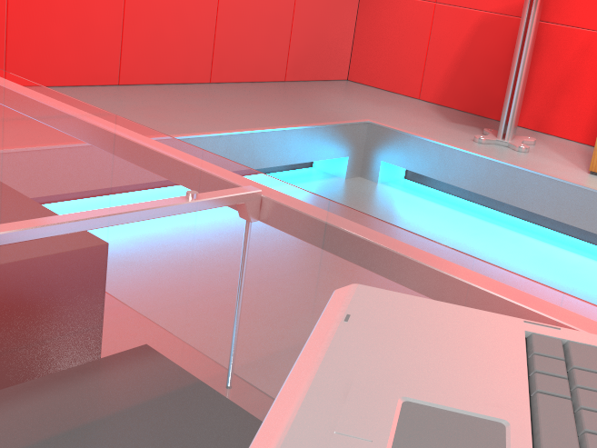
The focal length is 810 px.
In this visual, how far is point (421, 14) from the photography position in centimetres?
408

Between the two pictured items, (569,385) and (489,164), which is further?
(489,164)

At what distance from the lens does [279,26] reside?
3.98 meters

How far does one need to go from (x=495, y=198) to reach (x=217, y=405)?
2.80m

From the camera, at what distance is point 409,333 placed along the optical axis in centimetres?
42

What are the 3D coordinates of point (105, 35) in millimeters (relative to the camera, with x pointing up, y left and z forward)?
(768, 784, 3299)

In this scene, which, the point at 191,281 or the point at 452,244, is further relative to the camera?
the point at 452,244

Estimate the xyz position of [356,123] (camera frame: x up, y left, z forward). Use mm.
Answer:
(424, -244, 3361)

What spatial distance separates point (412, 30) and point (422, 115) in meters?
0.65

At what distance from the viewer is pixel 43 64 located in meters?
3.14

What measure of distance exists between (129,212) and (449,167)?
2675mm

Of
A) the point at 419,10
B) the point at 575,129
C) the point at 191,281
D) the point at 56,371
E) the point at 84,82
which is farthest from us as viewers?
the point at 419,10

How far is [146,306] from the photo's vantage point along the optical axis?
0.46 meters

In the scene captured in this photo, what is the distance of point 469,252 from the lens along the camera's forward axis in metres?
2.74

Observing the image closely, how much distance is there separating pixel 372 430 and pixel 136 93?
10.3 feet

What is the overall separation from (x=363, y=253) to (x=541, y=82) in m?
3.35

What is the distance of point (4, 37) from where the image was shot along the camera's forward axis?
118 inches

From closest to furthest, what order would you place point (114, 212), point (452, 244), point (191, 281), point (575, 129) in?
point (191, 281)
point (114, 212)
point (452, 244)
point (575, 129)

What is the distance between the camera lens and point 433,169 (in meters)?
3.23

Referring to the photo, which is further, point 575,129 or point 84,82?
point 575,129

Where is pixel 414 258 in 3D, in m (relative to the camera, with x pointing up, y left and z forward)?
(-0.03, -0.09, 0.59)

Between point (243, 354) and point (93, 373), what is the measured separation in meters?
0.08

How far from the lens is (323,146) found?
10.7ft
